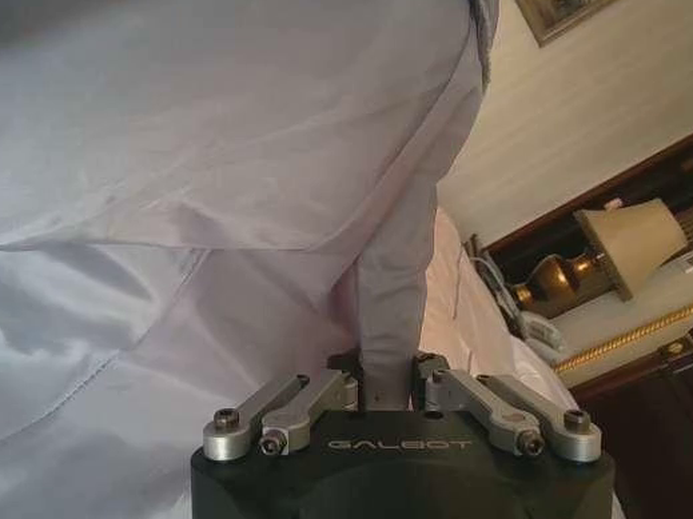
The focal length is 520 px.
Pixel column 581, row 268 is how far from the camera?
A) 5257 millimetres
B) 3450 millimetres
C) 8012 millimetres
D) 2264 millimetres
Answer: D)
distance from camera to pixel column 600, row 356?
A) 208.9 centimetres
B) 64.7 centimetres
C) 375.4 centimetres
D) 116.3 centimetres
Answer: A)
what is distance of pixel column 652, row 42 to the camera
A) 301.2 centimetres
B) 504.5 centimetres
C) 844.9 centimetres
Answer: A)
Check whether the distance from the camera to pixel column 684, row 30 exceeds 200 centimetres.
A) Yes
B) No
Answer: A)
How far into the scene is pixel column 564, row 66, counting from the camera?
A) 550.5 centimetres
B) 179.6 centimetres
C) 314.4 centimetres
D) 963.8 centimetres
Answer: C)
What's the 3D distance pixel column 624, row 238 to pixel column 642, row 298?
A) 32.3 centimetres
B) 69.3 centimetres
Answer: A)
